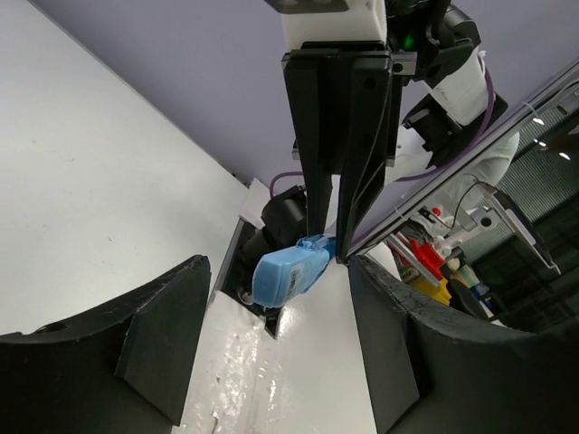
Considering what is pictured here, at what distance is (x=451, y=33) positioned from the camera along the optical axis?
0.29 m

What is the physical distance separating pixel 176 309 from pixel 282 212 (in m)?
0.40

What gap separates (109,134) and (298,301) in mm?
406

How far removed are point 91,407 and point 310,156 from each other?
18.5 centimetres

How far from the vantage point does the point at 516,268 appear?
482.2cm

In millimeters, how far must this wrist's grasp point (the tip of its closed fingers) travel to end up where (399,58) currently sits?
140

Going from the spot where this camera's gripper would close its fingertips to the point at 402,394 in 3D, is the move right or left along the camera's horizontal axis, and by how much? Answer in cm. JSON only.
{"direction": "right", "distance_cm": 3.1}

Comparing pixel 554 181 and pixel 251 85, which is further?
pixel 554 181

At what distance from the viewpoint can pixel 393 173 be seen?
0.51 m

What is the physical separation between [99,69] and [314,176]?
599mm

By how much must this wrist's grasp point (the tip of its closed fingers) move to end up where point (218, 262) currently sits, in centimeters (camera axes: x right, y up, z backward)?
(-10.4, -4.4, -37.7)

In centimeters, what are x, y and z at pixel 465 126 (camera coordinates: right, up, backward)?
(24.2, 13.4, -49.0)

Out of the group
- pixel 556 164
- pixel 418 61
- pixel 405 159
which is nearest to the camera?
pixel 418 61

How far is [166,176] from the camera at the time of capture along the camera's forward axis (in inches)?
22.55

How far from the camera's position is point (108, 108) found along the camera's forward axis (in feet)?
1.89

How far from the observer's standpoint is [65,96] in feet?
1.69

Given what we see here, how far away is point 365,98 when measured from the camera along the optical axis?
202 mm

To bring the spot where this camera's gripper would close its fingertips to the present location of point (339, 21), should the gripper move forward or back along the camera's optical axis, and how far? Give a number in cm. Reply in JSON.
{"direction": "forward", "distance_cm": 4.6}

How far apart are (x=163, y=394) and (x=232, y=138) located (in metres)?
0.72

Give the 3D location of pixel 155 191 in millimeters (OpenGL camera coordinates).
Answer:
(-204, 46, -525)

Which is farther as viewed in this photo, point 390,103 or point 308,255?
point 390,103

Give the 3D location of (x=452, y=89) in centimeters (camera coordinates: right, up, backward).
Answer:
(18.1, 15.0, -39.5)

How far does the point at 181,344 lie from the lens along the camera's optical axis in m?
0.11

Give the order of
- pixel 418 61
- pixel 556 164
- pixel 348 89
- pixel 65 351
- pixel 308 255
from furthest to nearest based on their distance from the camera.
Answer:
1. pixel 556 164
2. pixel 418 61
3. pixel 348 89
4. pixel 308 255
5. pixel 65 351

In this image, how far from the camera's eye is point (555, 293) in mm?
4494

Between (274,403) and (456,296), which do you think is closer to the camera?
(274,403)

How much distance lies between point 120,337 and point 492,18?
78.4 centimetres
